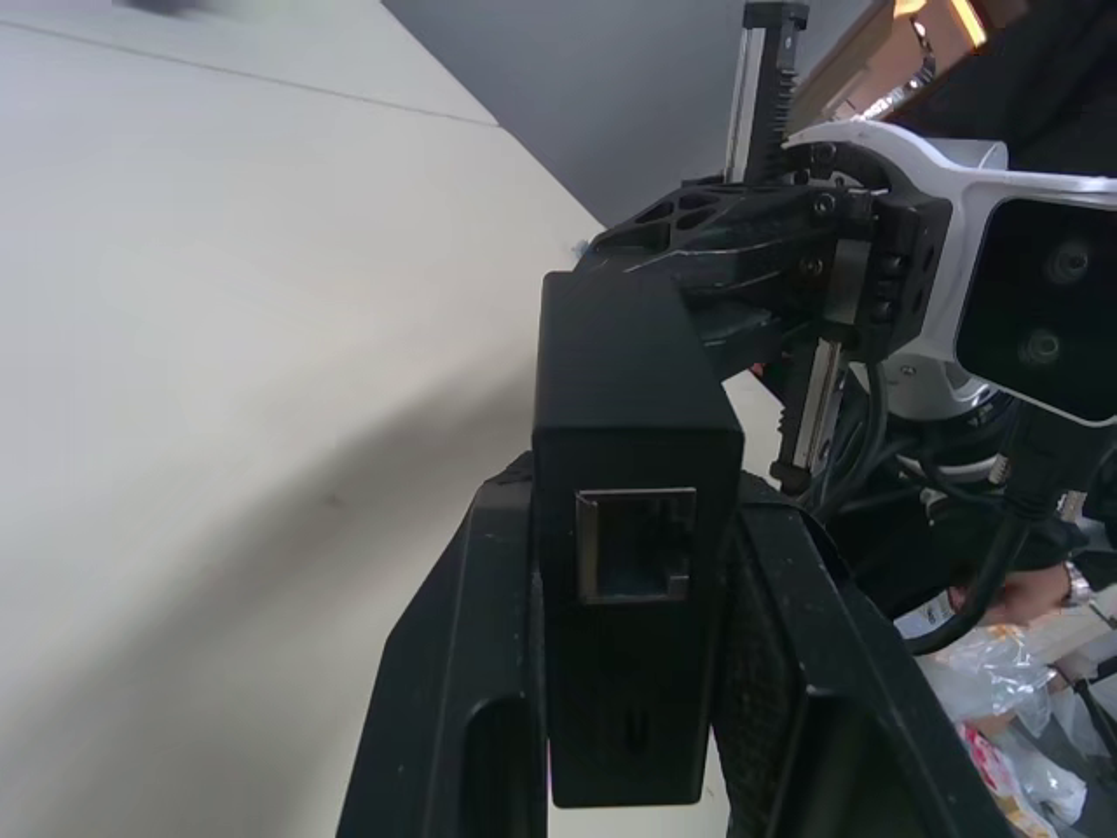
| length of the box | 70 millimeters |
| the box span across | 20 millimeters |
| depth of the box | 70 millimeters |
